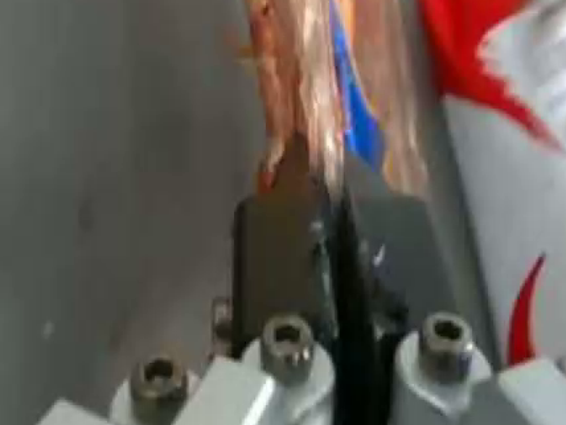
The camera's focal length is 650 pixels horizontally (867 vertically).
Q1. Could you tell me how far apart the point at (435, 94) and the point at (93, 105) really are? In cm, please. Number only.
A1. 30.8

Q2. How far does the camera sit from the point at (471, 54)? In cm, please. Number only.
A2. 41.8

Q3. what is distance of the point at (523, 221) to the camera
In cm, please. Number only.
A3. 38.3

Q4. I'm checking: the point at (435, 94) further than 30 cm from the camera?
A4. yes

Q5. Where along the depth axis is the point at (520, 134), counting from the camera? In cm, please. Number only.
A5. 38.4

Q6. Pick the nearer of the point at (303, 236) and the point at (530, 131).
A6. point at (303, 236)

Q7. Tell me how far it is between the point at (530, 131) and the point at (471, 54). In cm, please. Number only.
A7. 6.2

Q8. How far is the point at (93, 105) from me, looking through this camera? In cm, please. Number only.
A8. 16.0

